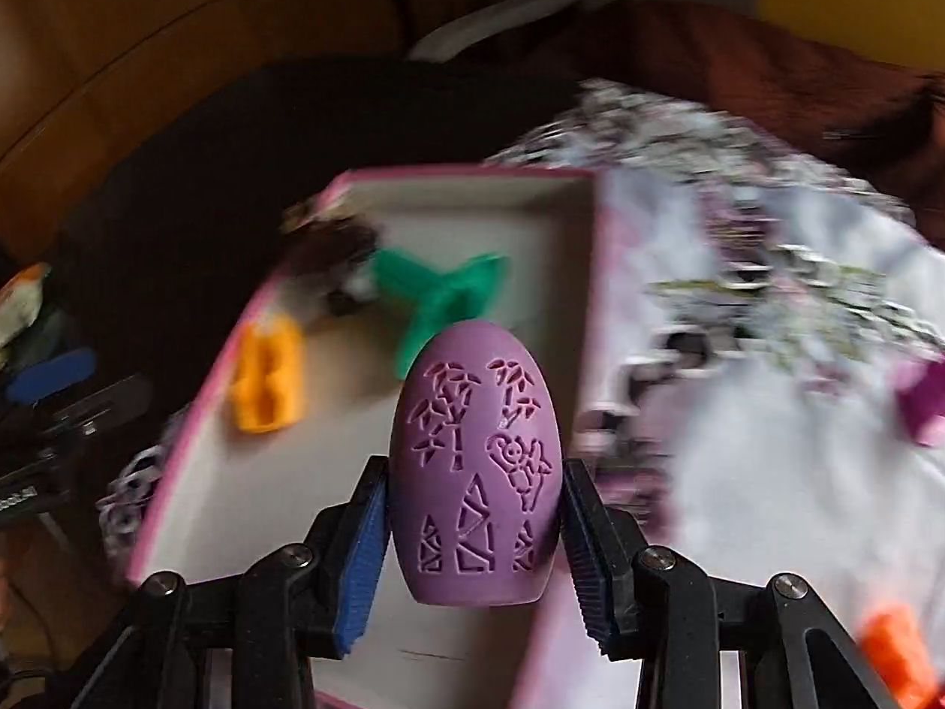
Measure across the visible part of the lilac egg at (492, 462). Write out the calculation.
True span: about 4.0 cm
Opposite edges: (390, 462), (561, 462)
Span in the image = 561 - 390 = 171 px
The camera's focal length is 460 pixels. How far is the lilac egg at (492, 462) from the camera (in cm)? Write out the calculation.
Depth = focal length * true span / span in the image = 460 * 4.0 / 171 = 10.8 cm
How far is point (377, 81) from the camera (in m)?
0.492
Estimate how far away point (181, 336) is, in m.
0.287
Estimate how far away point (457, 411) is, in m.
0.102
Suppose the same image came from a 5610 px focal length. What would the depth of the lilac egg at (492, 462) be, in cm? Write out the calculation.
Depth = focal length * true span / span in the image = 5610 * 4.0 / 171 = 131.2 cm
